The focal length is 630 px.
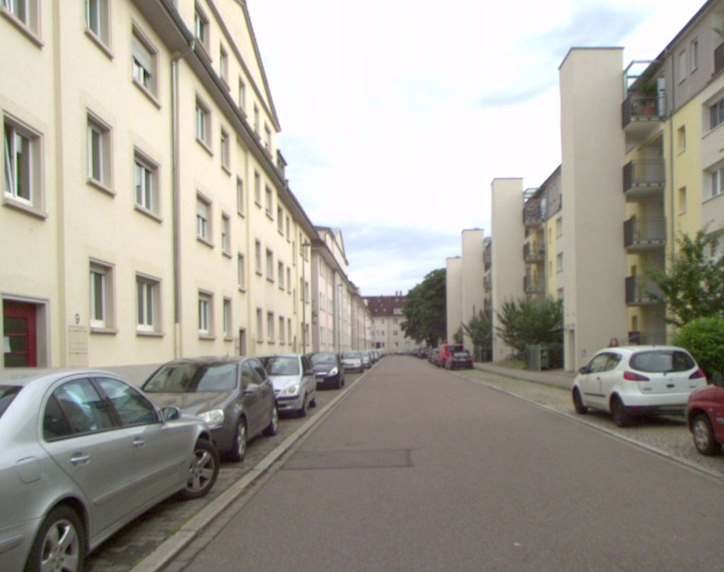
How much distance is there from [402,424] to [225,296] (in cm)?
1131

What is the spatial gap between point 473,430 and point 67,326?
26.3ft

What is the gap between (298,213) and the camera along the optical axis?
134ft

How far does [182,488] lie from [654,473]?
592cm

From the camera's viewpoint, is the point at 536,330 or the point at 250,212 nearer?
the point at 250,212

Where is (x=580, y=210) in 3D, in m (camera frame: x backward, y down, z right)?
(-31.59, -3.67, 10.99)

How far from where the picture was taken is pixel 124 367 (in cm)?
1475

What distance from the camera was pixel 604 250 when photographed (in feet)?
103

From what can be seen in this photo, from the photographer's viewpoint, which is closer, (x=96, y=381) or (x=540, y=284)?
(x=96, y=381)

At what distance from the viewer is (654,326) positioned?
105ft

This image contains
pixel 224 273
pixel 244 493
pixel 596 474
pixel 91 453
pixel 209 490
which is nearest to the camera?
pixel 91 453

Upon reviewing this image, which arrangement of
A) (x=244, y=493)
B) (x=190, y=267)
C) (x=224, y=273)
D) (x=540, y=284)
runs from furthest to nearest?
(x=540, y=284), (x=224, y=273), (x=190, y=267), (x=244, y=493)

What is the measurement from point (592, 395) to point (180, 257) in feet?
38.7

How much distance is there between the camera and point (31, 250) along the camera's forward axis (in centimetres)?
1158

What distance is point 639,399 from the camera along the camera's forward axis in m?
11.1

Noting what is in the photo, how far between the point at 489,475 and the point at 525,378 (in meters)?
22.9

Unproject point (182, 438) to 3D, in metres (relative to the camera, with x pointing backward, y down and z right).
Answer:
(-6.18, 1.51, -1.73)

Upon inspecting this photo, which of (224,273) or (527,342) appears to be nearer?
(224,273)

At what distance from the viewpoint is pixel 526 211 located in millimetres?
55075

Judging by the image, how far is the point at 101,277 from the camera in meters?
14.3

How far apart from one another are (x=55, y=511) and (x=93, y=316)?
10818 mm

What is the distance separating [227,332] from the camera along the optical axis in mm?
23744

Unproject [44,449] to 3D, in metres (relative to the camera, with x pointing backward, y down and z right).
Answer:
(-4.08, 1.06, -2.02)
